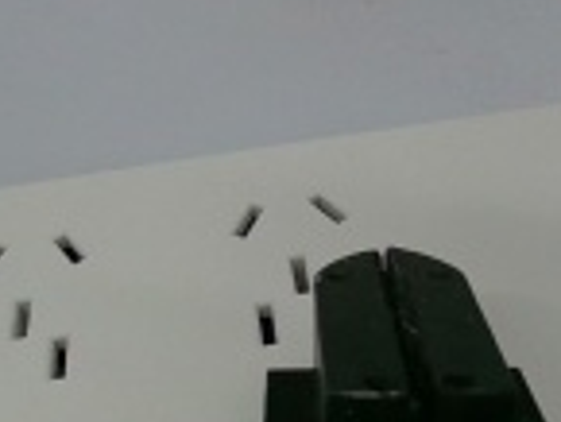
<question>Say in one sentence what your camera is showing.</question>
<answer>A white surface with several short, dark slot-like marks on it is in view, with dark gripper fingers at the lower right and a plain grey-blue area beyond.</answer>
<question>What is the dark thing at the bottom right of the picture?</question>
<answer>My gripper's fingers</answer>
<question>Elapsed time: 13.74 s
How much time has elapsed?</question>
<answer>13.74 s have elapsed.</answer>
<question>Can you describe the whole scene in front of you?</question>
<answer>A pale surface fills the lower part of the view, and its edge slants up to the right against a plain grey-blue background. Short dark marks that look like slots are scattered at different angles in two groups, one on the left and one near the middle. The image is rather blurry.</answer>
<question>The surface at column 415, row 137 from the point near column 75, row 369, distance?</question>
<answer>0.073 m</answer>
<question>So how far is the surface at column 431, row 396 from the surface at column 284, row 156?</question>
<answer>0.085 m</answer>
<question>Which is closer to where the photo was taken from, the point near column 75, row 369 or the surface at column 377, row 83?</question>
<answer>the point near column 75, row 369</answer>
